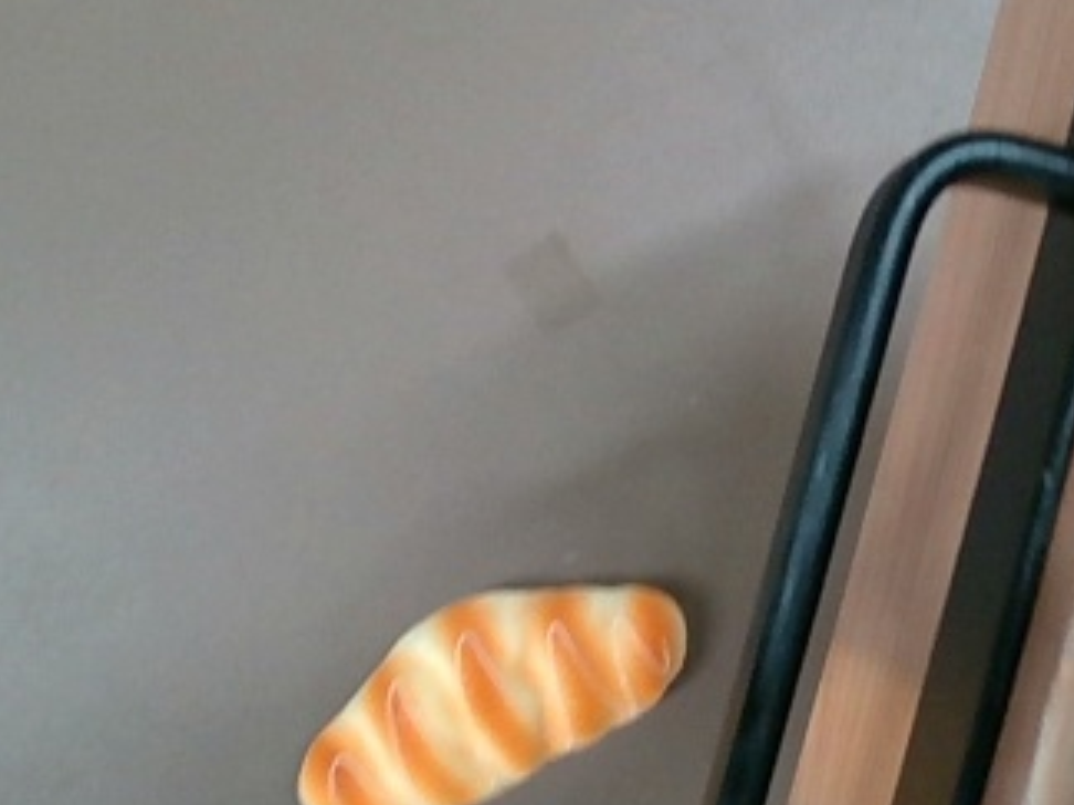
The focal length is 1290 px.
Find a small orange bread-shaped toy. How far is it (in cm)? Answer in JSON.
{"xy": [492, 703], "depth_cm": 40.3}
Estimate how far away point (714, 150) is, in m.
0.437
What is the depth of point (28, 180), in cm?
42.0
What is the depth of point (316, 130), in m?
0.427
